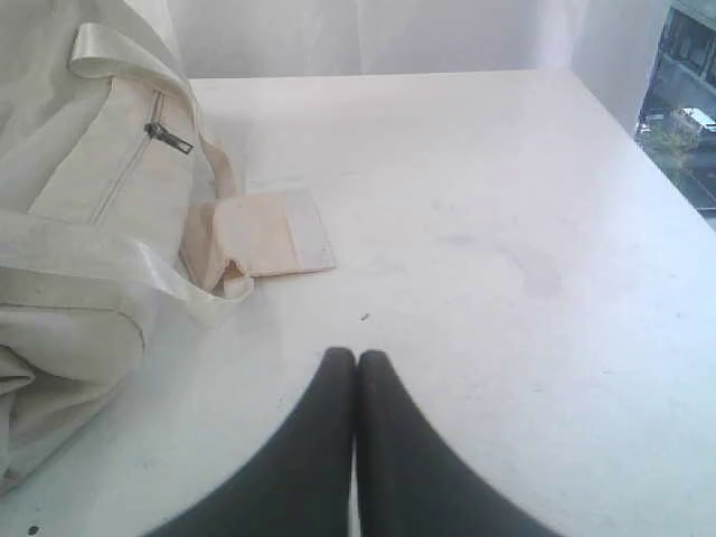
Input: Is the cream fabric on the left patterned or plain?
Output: Plain, with some creases
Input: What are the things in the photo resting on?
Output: A white, slightly marked flat surface
Input: Tell me how far into the scene pixel [506, 388] sits, measured from the camera. Give it in m.
Output: 0.307
Input: how far away is pixel [606, 27] from the camera in this shot
Give it in m.
Output: 0.705
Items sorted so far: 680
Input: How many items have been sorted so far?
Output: 680 items
Input: Please report the distance between the lens and the spot at [270, 233]. Give it in m.
Output: 0.423
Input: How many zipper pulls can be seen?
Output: One
Input: Between pixel [274, 245] and the spot at [270, 233], what's the distance? Give it in m.
Output: 0.016
